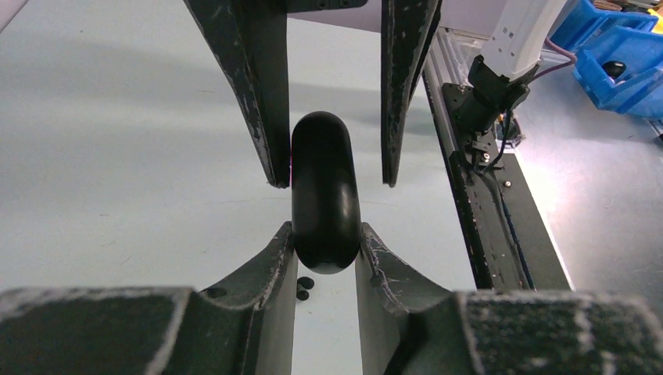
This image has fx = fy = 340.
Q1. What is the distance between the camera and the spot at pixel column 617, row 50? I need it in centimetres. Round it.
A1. Maybe 74 cm.

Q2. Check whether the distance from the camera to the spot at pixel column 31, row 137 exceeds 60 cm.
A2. No.

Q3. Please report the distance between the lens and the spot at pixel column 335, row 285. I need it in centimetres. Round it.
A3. Its depth is about 8 cm.

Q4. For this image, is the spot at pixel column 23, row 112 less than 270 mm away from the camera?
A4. No.

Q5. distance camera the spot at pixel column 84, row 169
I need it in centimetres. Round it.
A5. Depth: 42 cm.

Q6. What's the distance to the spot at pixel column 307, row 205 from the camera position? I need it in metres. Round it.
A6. About 0.12 m.

